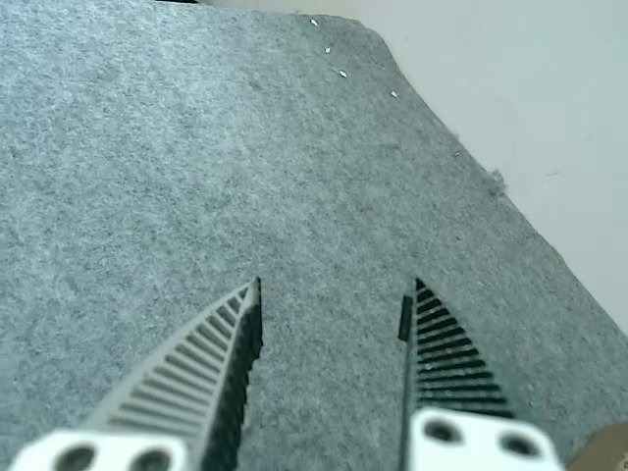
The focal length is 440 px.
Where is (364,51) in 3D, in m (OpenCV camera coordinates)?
(0.062, -0.223, 0.530)

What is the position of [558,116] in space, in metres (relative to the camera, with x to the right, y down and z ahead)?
(0.238, -0.118, 0.430)

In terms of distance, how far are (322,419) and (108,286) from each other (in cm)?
13.7

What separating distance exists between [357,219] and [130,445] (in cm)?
29.4

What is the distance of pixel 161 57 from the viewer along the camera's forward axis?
0.366m

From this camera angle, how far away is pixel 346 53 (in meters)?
0.510

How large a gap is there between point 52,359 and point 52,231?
73 millimetres

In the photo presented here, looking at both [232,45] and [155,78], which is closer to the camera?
[155,78]

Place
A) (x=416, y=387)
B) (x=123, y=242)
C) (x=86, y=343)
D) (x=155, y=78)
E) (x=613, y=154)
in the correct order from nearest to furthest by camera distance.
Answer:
(x=416, y=387) < (x=86, y=343) < (x=123, y=242) < (x=155, y=78) < (x=613, y=154)

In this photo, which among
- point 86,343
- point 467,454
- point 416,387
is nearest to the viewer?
point 467,454

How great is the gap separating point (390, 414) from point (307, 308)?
8.0 centimetres

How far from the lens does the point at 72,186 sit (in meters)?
0.262

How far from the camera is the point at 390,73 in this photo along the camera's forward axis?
20.78 inches

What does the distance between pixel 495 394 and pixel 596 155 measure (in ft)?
1.360

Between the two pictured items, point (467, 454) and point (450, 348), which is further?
point (450, 348)

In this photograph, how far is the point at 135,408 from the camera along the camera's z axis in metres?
0.083

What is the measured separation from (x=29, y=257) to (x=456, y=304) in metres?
0.285

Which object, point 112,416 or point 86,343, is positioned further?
point 86,343

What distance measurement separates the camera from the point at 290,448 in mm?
229

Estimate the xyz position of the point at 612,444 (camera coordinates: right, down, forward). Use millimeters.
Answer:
(207, 142, 303)

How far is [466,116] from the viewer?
49.7 centimetres

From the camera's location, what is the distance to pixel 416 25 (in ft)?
1.705

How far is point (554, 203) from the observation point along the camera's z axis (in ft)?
1.474
